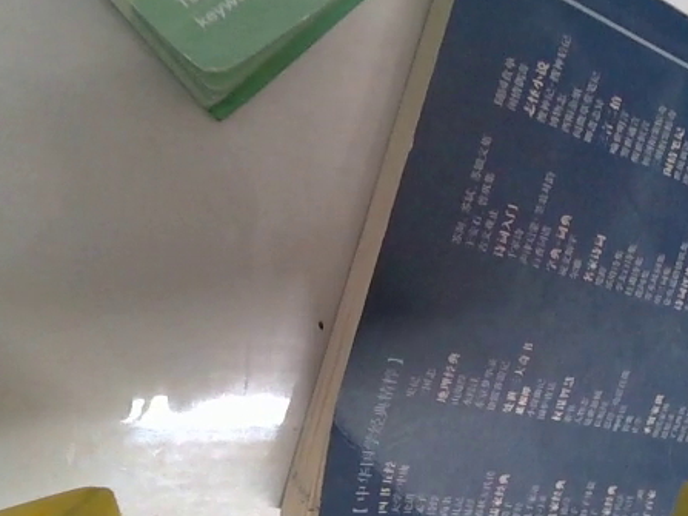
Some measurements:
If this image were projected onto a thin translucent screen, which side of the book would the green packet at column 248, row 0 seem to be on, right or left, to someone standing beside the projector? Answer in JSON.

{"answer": "left"}

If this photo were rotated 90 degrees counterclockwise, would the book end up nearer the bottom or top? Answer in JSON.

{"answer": "top"}

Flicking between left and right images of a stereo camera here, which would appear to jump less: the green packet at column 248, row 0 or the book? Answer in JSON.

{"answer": "the book"}

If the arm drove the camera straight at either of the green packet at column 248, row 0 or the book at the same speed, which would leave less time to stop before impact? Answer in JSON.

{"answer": "the green packet"}

